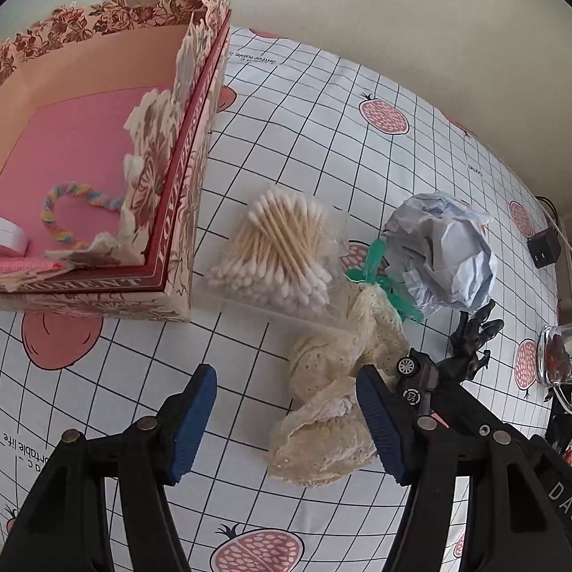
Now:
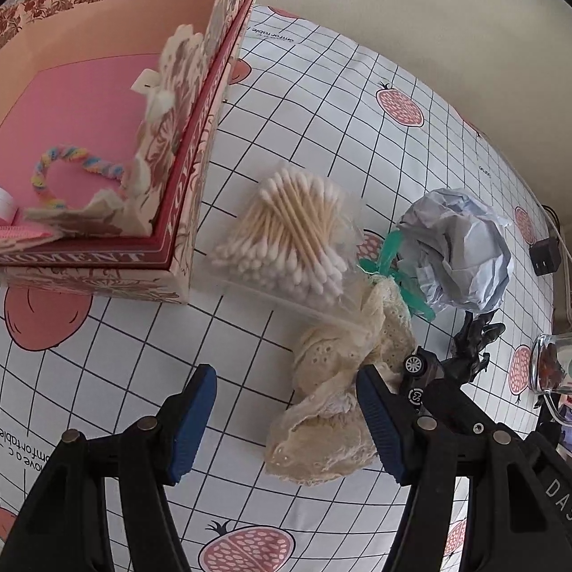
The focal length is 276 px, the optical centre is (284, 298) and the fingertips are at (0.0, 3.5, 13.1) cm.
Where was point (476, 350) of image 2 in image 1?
[474, 347]
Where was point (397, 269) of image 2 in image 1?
[385, 276]
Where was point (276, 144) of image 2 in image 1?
[263, 167]
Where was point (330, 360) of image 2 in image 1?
[321, 366]
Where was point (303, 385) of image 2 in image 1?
[298, 391]
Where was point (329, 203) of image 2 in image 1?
[313, 219]
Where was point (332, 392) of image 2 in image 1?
[328, 399]
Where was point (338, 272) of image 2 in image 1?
[322, 283]
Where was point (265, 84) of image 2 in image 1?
[250, 109]
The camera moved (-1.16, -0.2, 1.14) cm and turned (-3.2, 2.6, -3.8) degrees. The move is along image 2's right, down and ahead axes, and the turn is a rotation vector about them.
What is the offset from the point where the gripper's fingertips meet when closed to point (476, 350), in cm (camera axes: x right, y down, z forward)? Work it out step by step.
Same point in image 1: (474, 347)
Lens distortion: too large to triangulate
Estimated depth ≈ 17.6 cm
Right of the camera ≈ 15.1 cm
Down from the camera ≈ 4.0 cm
From the fingertips = (right, down, depth) - fingertips = (15.1, 4.0, 17.6) - (0.0, 3.5, 13.1) = (15.1, 0.5, 4.5) cm
Is that point where the fingertips would close? no
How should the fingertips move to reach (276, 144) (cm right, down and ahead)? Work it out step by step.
Same point in image 1: (263, 167)
Lens distortion: large, but it mostly cancels out here
Corrected for the turn = (263, 167) rotated by (3.2, -2.6, 3.8) degrees = (259, 145)
Disparity in x = 259 - 276 = -17 px
Pixels from centre = 259 - 284 = -25 px
Depth = (focal length * move right - pixels from centre * move ahead) / disparity = (276 * (-1.16) - (-25) * 1.14) / (-17) = (-320.16 - (-28.5)) / (-17) = -291.66 / (-17) = 17.2 cm
Right of the camera ≈ -0.6 cm
Down from the camera ≈ -10.8 cm
From the fingertips = (right, down, depth) - fingertips = (-0.6, -10.8, 17.2) - (0.0, 3.5, 13.1) = (-0.6, -14.3, 4.1) cm
Is that point where the fingertips would close? no
